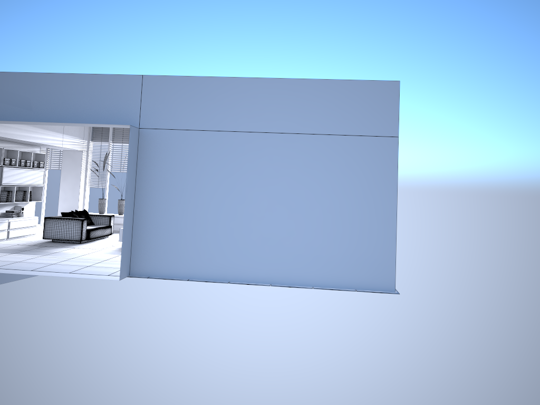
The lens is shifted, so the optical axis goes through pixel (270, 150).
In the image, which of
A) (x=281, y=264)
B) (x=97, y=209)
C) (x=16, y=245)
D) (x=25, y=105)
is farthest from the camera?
(x=97, y=209)

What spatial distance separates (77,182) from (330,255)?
362 inches

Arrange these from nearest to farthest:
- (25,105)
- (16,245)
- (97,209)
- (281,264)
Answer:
(281,264), (25,105), (16,245), (97,209)

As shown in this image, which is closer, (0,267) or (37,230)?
(0,267)

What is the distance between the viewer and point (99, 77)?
7251 millimetres

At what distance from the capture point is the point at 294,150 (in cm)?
689

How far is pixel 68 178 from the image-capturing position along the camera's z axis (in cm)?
1332

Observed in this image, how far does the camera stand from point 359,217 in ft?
22.1

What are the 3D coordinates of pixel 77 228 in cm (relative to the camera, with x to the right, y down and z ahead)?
(-416, 167, 1005)

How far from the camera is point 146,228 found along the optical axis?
6.99 metres

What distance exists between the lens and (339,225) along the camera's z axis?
6.74m

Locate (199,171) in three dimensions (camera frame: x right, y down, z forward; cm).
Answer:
(-106, 31, 699)

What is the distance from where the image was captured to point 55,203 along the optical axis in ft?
67.1

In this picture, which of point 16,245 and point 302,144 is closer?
point 302,144

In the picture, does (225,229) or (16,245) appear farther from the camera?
(16,245)

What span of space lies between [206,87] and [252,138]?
1062 mm

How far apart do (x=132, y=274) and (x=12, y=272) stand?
5.63 feet

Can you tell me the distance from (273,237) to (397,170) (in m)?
2.05

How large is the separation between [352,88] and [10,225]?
8.16 metres

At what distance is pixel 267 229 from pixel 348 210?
48.3 inches

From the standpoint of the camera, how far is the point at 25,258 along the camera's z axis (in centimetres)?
807

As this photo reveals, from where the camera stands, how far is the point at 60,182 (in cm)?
1333

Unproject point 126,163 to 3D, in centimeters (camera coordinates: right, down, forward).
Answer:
(-421, 38, 1361)
